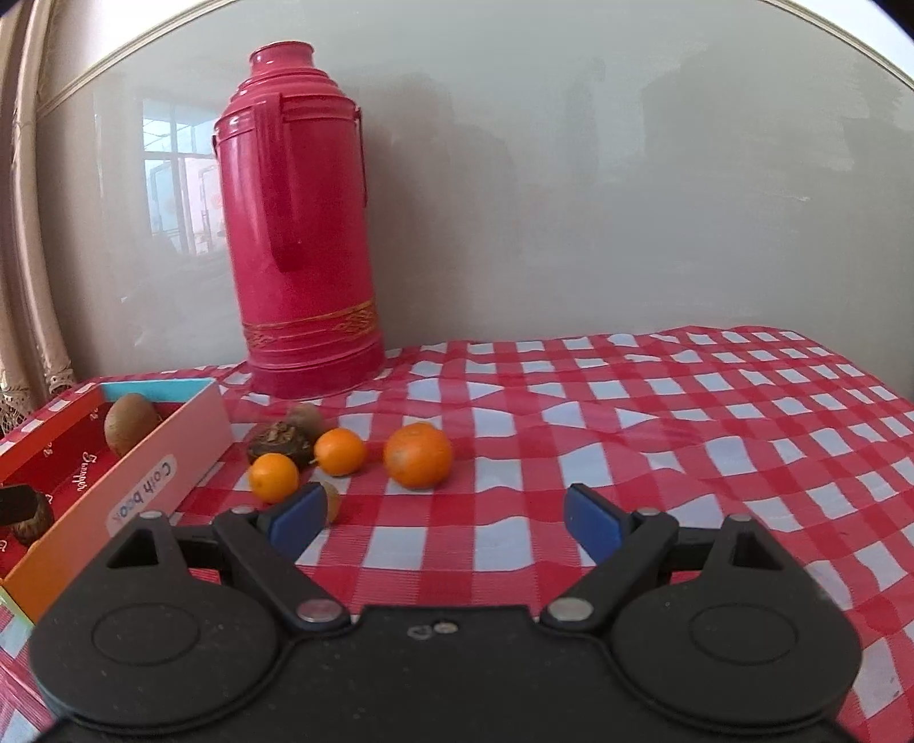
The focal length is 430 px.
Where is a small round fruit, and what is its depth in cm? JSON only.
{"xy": [417, 452], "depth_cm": 24.4}
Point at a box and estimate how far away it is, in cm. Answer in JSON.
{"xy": [166, 473], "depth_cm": 23.3}
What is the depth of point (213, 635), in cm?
4.6
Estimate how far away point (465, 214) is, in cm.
46.3
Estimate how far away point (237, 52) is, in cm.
37.8
